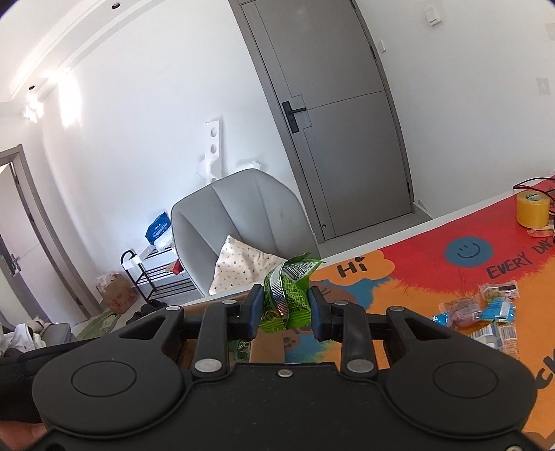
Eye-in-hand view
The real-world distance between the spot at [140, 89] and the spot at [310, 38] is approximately 1.28m.
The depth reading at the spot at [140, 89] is 1.52m.
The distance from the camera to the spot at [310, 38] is 1.42m.
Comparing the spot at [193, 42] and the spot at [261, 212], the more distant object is the spot at [193, 42].
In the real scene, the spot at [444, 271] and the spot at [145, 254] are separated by 2.04m, point to point.
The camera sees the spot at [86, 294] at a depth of 2.02m.
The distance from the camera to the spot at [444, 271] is 0.35m.
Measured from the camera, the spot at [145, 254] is 1.86m away.
